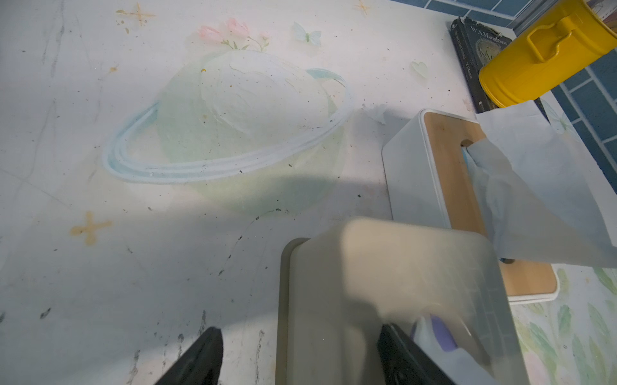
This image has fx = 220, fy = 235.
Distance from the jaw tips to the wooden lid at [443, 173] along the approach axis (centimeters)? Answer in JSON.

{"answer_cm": 12.4}

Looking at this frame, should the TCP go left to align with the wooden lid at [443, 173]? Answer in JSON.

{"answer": false}

